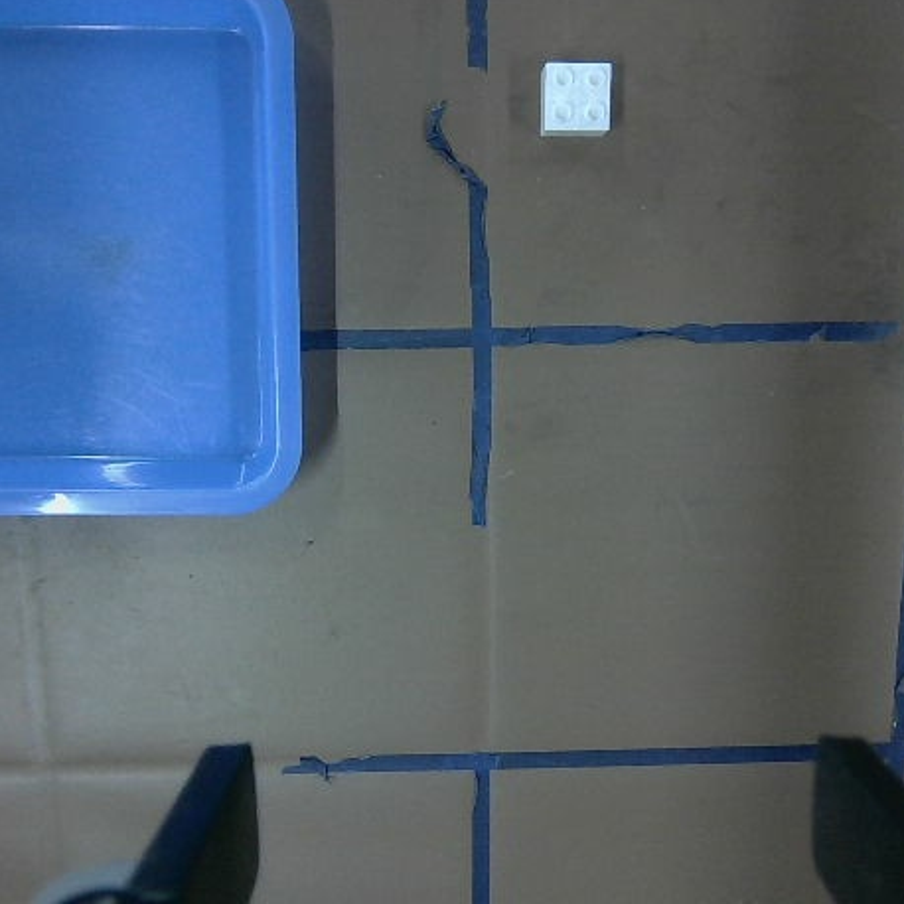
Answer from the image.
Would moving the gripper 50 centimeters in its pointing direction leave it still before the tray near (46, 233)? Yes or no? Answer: No.
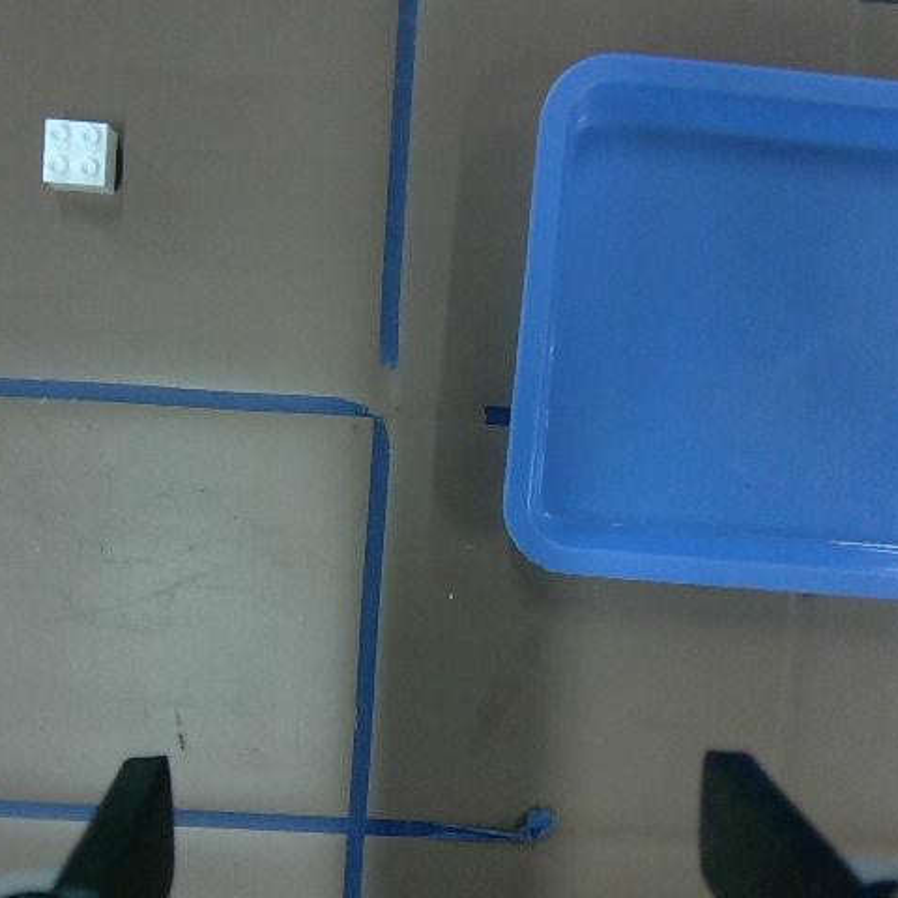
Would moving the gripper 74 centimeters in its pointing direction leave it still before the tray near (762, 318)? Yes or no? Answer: No.
